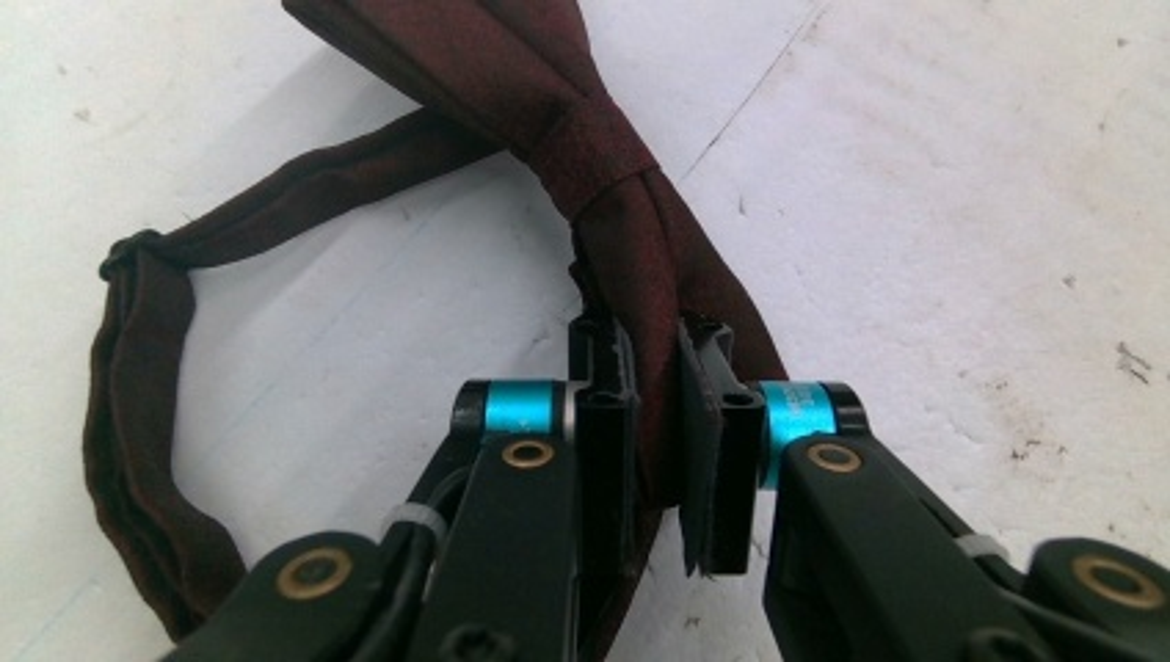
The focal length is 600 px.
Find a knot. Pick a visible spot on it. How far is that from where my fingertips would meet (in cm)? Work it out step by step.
Where the fingertips would meet: pixel (636, 370), depth ≈ 11.4 cm
Knot: pixel (591, 153), depth ≈ 8.9 cm
Ahead = object depth - fingertip depth = 8.9 - 11.4 = -2.5 cm
Right of the fingertips ≈ -0.9 cm
Down from the fingertips ≈ -3.4 cm
Total distance = √(ahead² + right² + down²) = √((-2.5)² + (-0.9)² + (-3.4)²) = 4.3 cm
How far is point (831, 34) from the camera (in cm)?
14.3
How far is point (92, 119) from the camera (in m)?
0.126
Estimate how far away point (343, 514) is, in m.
0.110
